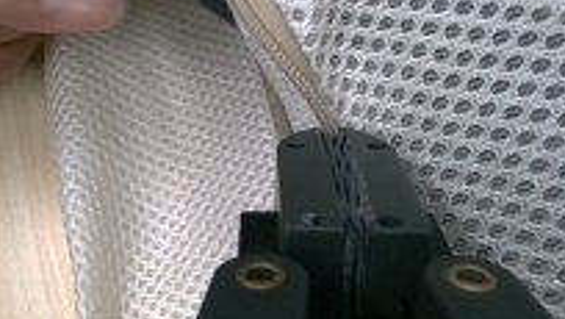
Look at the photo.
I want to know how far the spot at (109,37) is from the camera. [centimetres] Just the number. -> 19.4
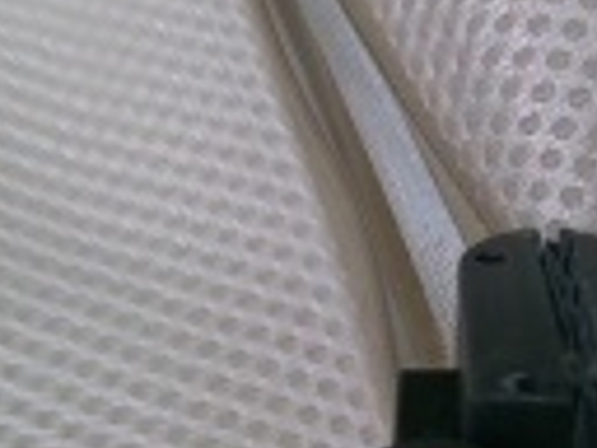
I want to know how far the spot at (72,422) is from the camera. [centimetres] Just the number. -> 14.7
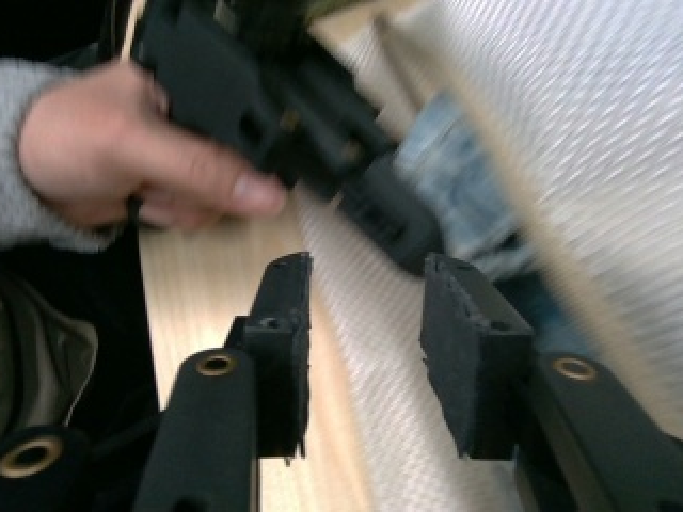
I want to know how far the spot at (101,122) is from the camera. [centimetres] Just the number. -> 16.2
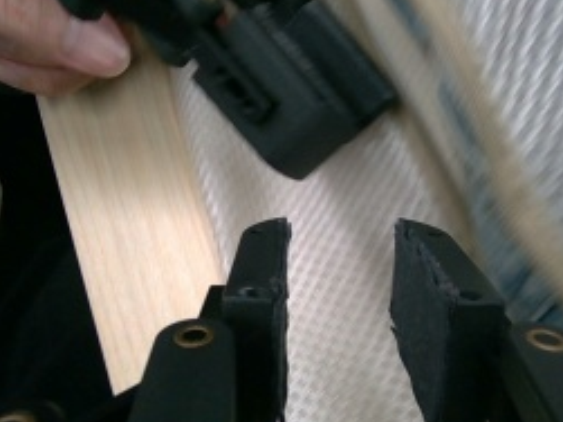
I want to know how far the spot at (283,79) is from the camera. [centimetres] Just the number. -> 11.6
